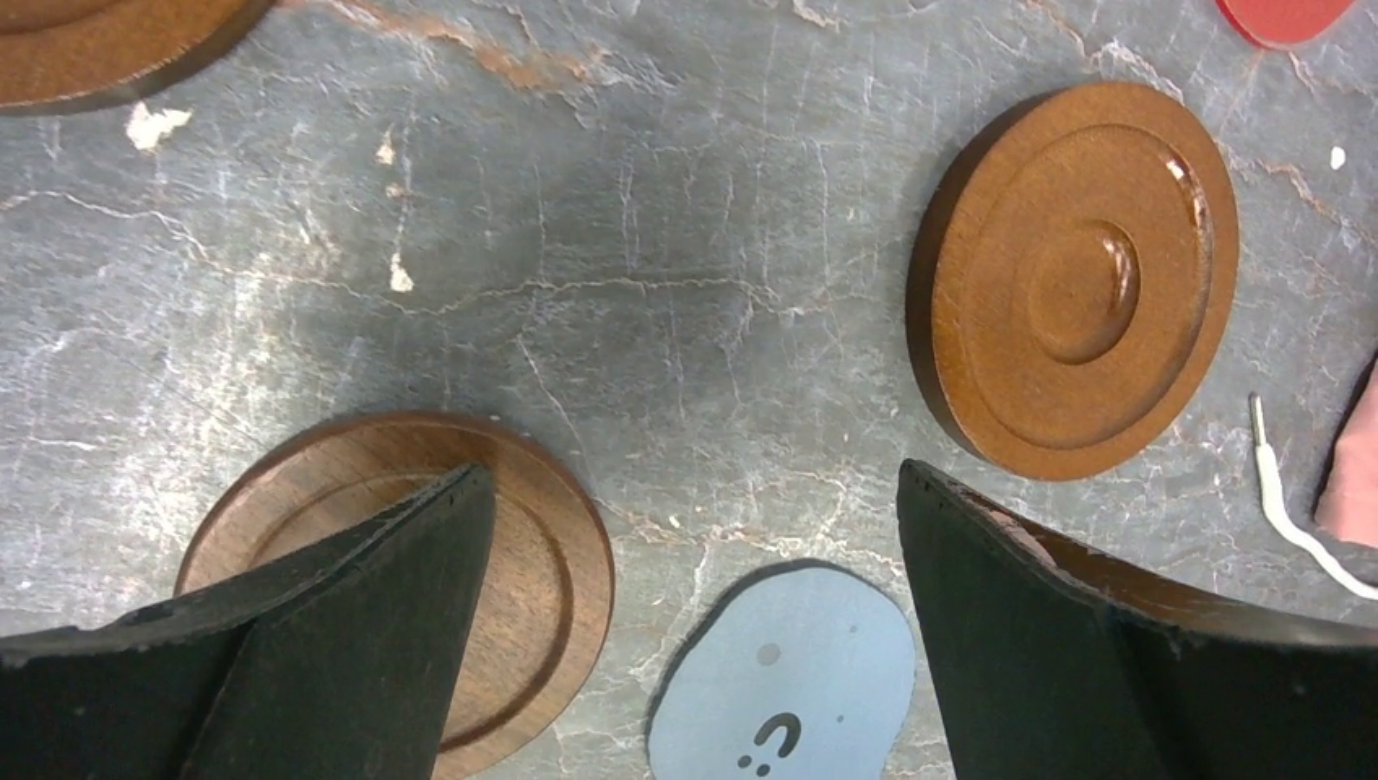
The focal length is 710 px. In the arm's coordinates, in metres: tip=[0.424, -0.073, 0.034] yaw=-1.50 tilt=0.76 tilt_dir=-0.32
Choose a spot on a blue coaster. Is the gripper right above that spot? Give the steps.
Blue coaster: pixel (787, 689)
Spot straight below the gripper: (658, 451)
Offset right in the image ~ 0.036 m
Offset up in the image ~ -0.073 m
Image right, in the arm's axes = (cos(yaw), sin(yaw)) = (cos(-1.50), sin(-1.50)) = (0.071, -0.997)
Image up, in the arm's axes = (-sin(yaw), cos(yaw)) = (0.997, 0.071)
Move = offset right * image right + offset up * image up = 0.036 * (0.071, -0.997) + (-0.073) * (0.997, 0.071) = (-0.070, -0.041) m
New position = tip + move = (0.424, -0.073) + (-0.070, -0.041) = (0.354, -0.114) m
Length of the move = sqrt((-0.070)**2 + (-0.041)**2) = 0.081 m
Lined up (within 0.02 m)? 0.081 >= 0.02, so no
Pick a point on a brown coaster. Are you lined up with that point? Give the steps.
Brown coaster: pixel (93, 52)
Spot straight below the gripper: (658, 451)
Offset right in the image ~ -0.098 m
Offset up in the image ~ 0.080 m
Image right, in the arm's axes = (cos(yaw), sin(yaw)) = (cos(-1.50), sin(-1.50)) = (0.071, -0.997)
Image up, in the arm's axes = (-sin(yaw), cos(yaw)) = (0.997, 0.071)
Move = offset right * image right + offset up * image up = -0.098 * (0.071, -0.997) + 0.080 * (0.997, 0.071) = (0.073, 0.103) m
New position = tip + move = (0.424, -0.073) + (0.073, 0.103) = (0.497, 0.030) m
Length of the move = sqrt(0.073**2 + 0.103**2) = 0.126 m
Lined up (within 0.02 m)? 0.126 >= 0.02, so no
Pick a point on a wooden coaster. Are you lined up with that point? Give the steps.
Wooden coaster: pixel (1074, 267)
Spot straight below the gripper: (658, 451)
Offset right in the image ~ 0.117 m
Offset up in the image ~ 0.043 m
Image right, in the arm's axes = (cos(yaw), sin(yaw)) = (cos(-1.50), sin(-1.50)) = (0.071, -0.997)
Image up, in the arm's axes = (-sin(yaw), cos(yaw)) = (0.997, 0.071)
Move = offset right * image right + offset up * image up = 0.117 * (0.071, -0.997) + 0.043 * (0.997, 0.071) = (0.051, -0.114) m
New position = tip + move = (0.424, -0.073) + (0.051, -0.114) = (0.475, -0.187) m
Length of the move = sqrt(0.051**2 + (-0.114)**2) = 0.125 m
Lined up (within 0.02 m)? 0.125 >= 0.02, so no
